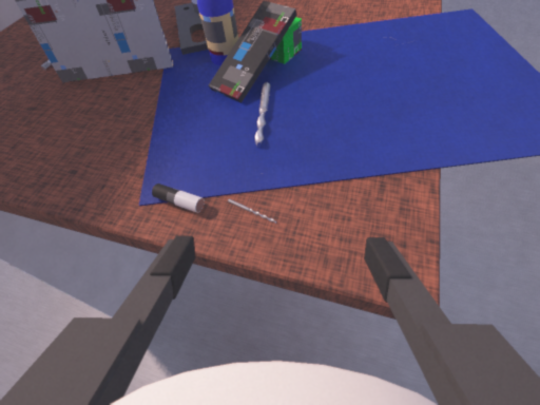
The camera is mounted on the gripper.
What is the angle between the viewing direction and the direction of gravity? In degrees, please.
35°.
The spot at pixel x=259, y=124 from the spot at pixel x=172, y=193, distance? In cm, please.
12.4 centimetres.
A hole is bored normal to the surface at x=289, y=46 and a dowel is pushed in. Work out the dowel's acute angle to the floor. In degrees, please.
0°.
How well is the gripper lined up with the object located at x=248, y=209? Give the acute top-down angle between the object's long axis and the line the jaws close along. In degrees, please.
29°.
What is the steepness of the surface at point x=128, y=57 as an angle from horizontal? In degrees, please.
79°.
